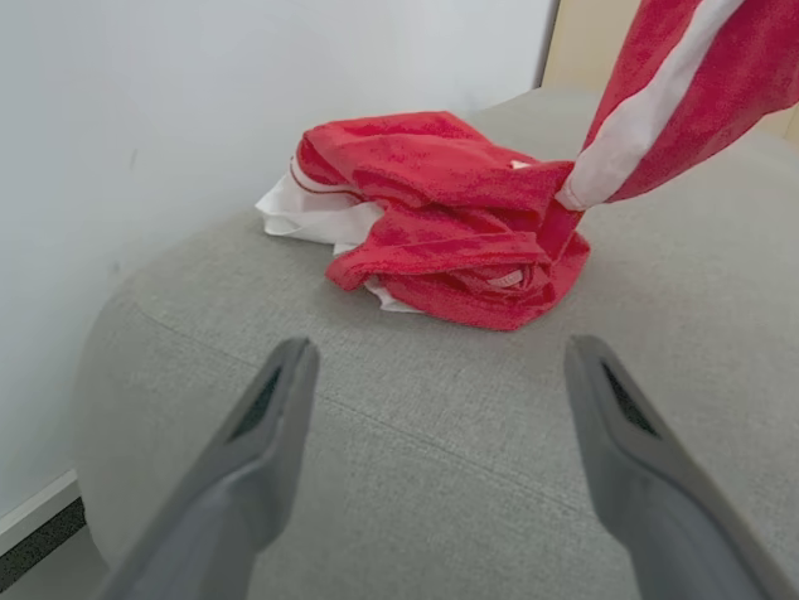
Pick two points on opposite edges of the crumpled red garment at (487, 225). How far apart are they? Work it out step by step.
Actual span ~ 18.3 cm
Opposite edges: (333, 190), (588, 248)
Apparent span = sqrt((588 - 333)**2 + (248 - 190)**2) = 262 px
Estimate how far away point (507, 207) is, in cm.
36.2
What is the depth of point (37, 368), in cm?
50.8
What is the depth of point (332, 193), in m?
0.431
